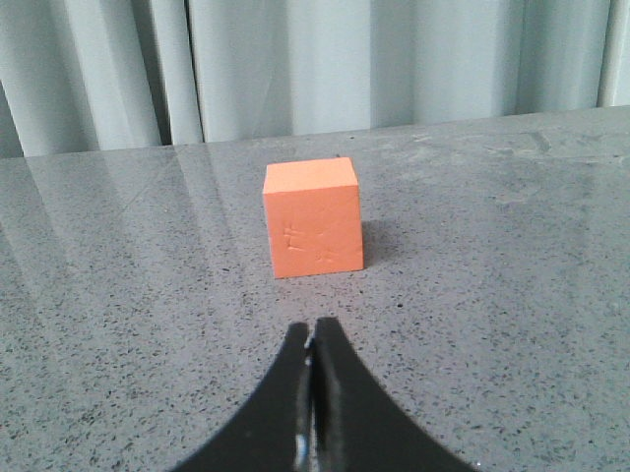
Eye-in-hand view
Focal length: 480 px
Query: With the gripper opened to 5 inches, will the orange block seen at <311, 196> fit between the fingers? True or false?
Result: True.
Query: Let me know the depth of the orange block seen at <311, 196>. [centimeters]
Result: 29.7 centimeters.
